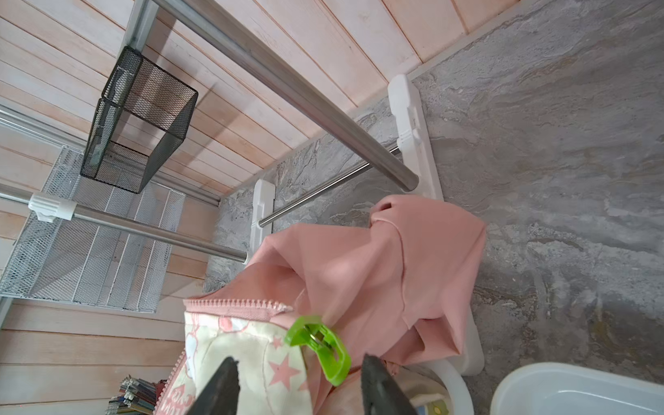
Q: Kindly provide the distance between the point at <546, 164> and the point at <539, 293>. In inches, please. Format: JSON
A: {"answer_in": 5.0}
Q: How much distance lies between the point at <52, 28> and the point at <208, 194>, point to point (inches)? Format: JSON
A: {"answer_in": 20.9}
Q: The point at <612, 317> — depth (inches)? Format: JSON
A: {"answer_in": 9.8}
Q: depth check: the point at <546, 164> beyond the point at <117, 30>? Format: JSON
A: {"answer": false}
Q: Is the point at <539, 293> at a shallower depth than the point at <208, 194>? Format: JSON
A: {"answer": true}
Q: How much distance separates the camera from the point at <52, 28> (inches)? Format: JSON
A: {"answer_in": 17.8}
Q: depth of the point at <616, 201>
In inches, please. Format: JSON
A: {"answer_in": 10.7}
